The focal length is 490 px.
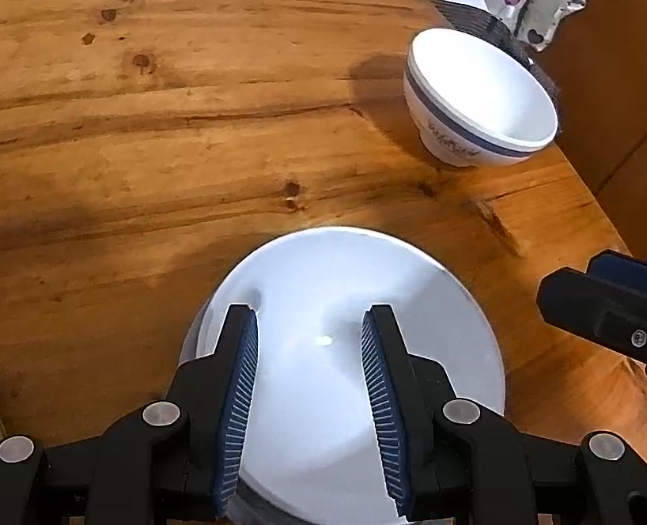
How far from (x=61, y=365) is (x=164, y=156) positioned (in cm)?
13.1

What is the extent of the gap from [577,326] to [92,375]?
18.6 cm

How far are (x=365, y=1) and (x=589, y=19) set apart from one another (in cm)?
71.7

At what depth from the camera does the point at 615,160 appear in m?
0.91

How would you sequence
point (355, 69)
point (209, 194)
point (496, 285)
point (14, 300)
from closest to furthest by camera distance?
point (14, 300) < point (209, 194) < point (496, 285) < point (355, 69)

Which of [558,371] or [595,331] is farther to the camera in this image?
[558,371]

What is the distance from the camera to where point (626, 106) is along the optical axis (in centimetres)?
84.0

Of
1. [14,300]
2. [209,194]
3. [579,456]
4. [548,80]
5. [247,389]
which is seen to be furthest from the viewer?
[548,80]

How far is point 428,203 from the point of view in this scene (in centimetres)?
30.1

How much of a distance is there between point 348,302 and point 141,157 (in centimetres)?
14.7

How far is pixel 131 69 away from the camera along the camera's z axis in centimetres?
28.5

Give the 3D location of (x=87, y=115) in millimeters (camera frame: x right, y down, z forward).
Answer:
(-141, -84, 255)

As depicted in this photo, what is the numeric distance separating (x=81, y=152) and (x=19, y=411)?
145 mm

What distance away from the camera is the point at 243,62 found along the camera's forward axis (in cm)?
32.1

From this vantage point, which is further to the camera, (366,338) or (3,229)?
(3,229)

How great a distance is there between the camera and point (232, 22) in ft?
1.13

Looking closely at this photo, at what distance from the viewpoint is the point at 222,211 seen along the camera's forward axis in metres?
0.25

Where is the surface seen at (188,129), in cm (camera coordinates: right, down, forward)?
(-8.0, -7.8, 27.4)

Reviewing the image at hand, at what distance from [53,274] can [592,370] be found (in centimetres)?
31.0

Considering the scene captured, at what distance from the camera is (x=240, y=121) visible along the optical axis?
0.948 feet

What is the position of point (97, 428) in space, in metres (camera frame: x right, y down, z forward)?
(-0.092, 0.071, 0.178)

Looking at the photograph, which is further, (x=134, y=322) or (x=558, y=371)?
(x=558, y=371)

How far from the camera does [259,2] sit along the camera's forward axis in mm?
371
